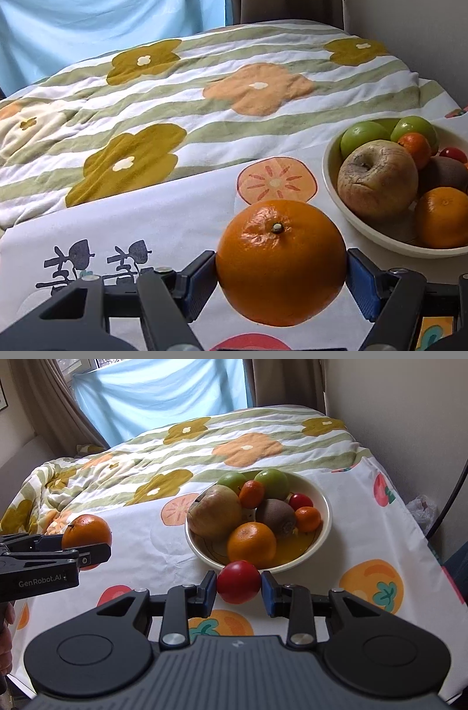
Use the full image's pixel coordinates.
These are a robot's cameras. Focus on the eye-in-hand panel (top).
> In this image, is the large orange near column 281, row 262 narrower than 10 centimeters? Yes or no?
yes
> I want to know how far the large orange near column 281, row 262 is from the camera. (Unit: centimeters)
12.4
